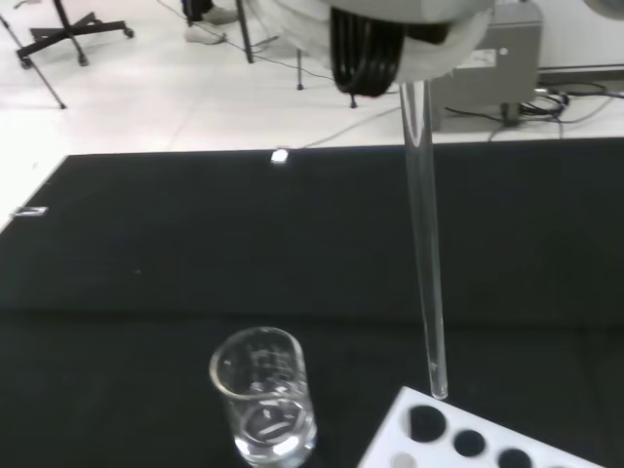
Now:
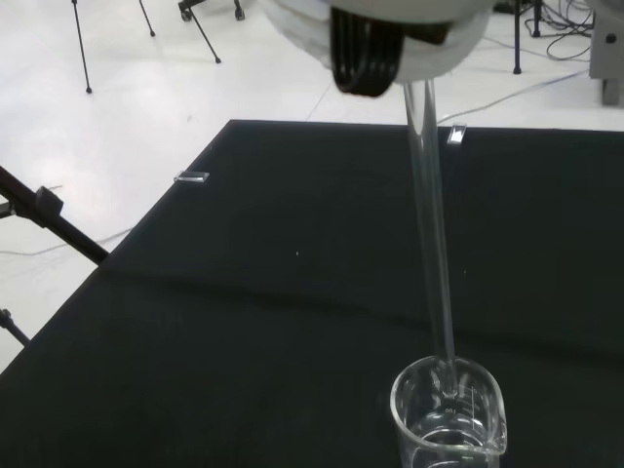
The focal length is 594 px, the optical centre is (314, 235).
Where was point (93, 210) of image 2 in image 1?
out of view
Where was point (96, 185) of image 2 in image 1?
out of view
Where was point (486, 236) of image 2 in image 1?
[306, 238]
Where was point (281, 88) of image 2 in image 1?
[132, 130]
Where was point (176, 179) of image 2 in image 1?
[13, 215]
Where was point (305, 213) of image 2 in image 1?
[145, 234]
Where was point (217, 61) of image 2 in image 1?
[63, 107]
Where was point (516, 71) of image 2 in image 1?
[353, 106]
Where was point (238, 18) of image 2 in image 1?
[82, 64]
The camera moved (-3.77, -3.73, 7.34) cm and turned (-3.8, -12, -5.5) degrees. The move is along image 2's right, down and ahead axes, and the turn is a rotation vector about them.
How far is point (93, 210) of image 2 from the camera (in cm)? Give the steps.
Same point in image 1: out of view, so can't triangulate
Estimated depth: about 220.6 cm
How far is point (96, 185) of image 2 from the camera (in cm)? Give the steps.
Same point in image 1: out of view, so can't triangulate
Estimated depth: about 233.2 cm
